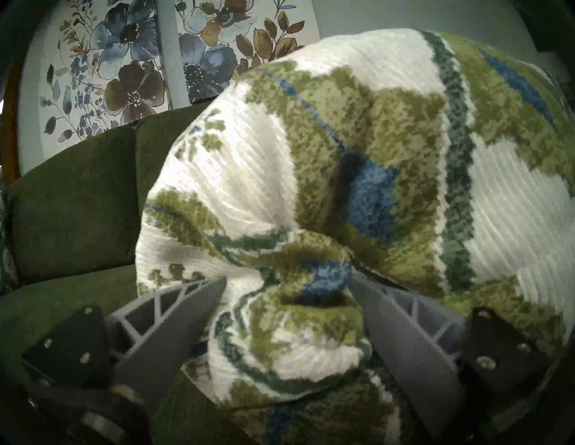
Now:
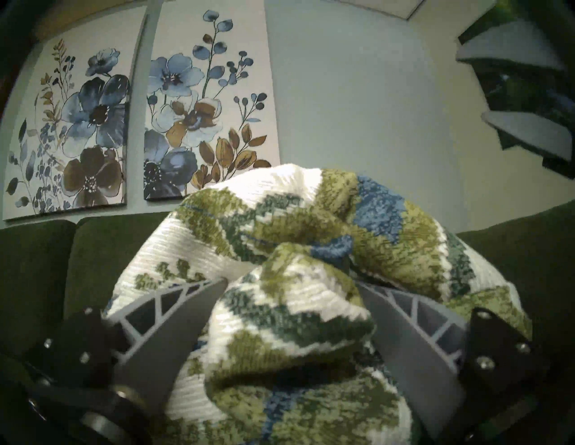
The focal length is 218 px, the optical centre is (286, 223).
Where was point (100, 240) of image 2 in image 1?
[165, 132]
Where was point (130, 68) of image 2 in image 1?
out of view
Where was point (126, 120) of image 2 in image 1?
[158, 31]
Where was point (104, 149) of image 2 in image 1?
[142, 62]
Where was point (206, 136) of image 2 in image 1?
[241, 29]
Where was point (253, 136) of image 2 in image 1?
[290, 23]
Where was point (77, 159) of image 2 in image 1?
[116, 78]
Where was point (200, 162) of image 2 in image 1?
[240, 57]
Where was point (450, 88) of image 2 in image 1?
out of view
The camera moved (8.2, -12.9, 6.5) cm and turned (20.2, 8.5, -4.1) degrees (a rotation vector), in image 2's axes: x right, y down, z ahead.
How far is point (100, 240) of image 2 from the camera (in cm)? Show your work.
Same point in image 1: (165, 132)
Lens distortion: too large to triangulate
Estimated depth ≈ 53.0 cm
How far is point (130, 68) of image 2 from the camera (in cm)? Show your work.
Same point in image 1: out of view, so can't triangulate
Estimated depth ≈ 89.1 cm
